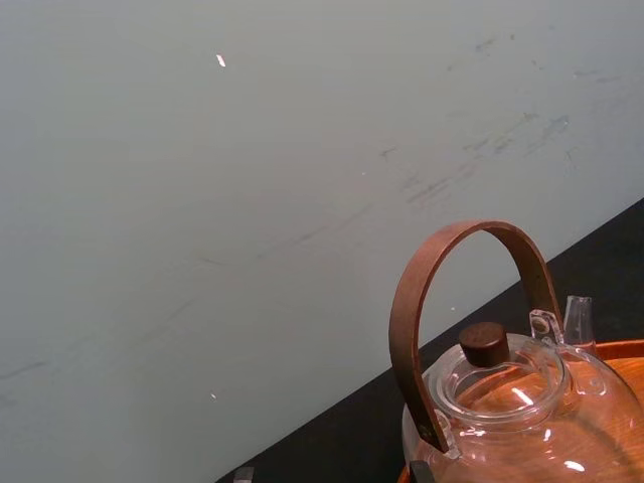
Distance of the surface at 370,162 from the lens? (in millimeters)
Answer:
414 millimeters
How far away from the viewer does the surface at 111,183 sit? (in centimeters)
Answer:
34.4 centimeters
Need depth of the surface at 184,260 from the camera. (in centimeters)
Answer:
36.8 centimeters
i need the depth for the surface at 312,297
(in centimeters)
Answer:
40.8 centimeters
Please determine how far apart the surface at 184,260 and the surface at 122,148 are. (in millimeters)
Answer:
111 millimeters
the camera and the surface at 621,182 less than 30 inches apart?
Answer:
Yes
